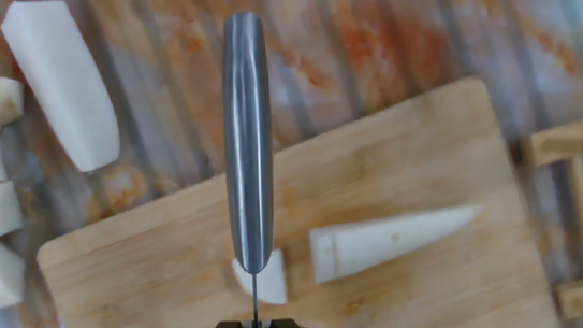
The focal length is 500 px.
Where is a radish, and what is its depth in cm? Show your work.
Location: (392, 242)
Edge pixels: (311, 256), (454, 231)
Apparent span = √((454 − 311)² + (256 − 231)²) = 145 px
Actual span ≈ 10.3 cm
Depth = focal length × actual span ÷ apparent span = 500 × 10.3 ÷ 145 = 35.5 cm
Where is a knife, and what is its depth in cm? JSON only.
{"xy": [247, 140], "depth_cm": 14.2}
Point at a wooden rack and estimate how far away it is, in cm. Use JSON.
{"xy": [573, 215], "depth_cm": 35.9}
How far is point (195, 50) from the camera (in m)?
0.37
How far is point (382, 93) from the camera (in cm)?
36.6
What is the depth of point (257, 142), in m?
0.14
